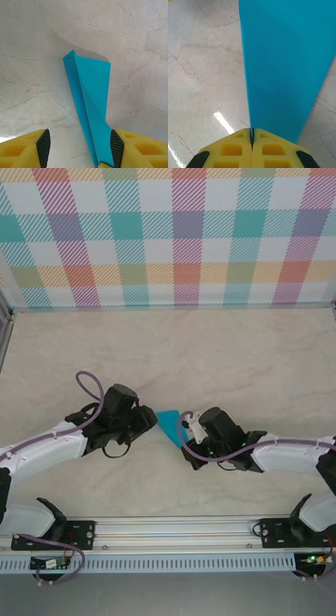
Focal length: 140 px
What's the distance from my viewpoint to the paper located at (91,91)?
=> 7.4 inches
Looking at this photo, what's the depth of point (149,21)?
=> 9.9 inches
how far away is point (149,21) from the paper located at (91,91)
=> 6.9 inches
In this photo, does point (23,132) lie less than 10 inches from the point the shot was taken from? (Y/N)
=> Y
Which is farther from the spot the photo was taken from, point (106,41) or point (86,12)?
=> point (106,41)
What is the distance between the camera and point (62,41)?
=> 6.0 inches
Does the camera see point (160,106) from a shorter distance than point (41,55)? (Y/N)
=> N
